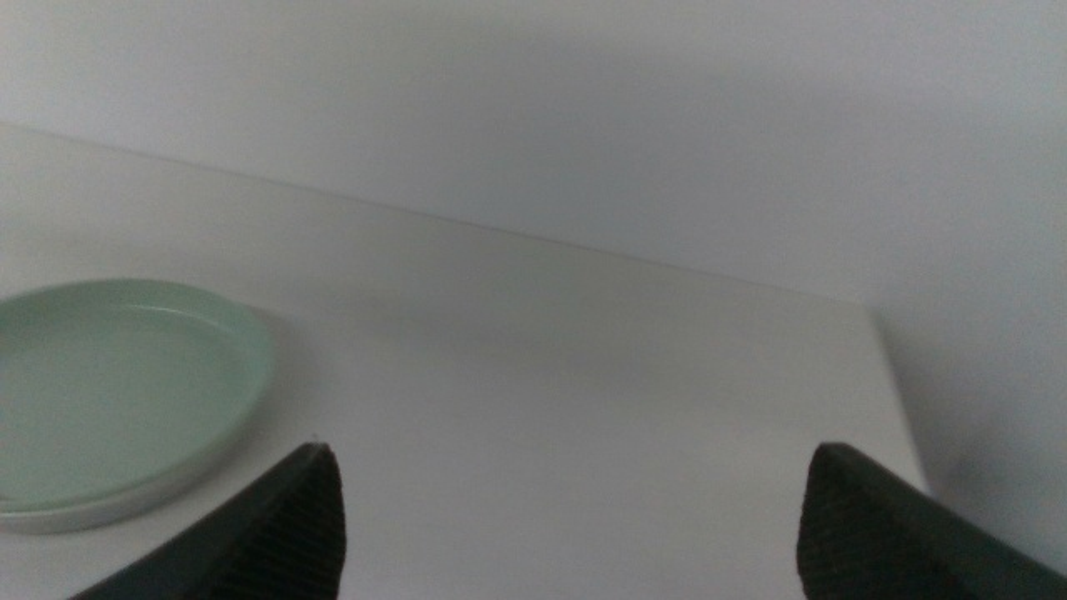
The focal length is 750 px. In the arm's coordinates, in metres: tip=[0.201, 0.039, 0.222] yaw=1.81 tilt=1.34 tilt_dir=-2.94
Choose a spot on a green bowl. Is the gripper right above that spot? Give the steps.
Green bowl: pixel (139, 357)
Where the gripper would land: below the picture
Error right in the picture ~ -0.205 m
Error up in the picture ~ 0.263 m
Picture right, in the arm's axes = (cos(yaw), sin(yaw)) = (cos(1.81), sin(1.81)) = (-0.237, 0.972)
Picture up, in the arm's axes = (-sin(yaw), cos(yaw)) = (-0.972, -0.237)
Move = error right * picture right + error up * picture up = -0.205 * (-0.237, 0.972) + 0.263 * (-0.972, -0.237) = (-0.207, -0.262) m
Goal = tip + move = (0.201, 0.039) + (-0.207, -0.262) = (-0.006, -0.223) m
Length of the move = sqrt((-0.207)**2 + (-0.262)**2) = 0.334 m
Lined up (within 0.02 m)? 0.334 >= 0.02, so no
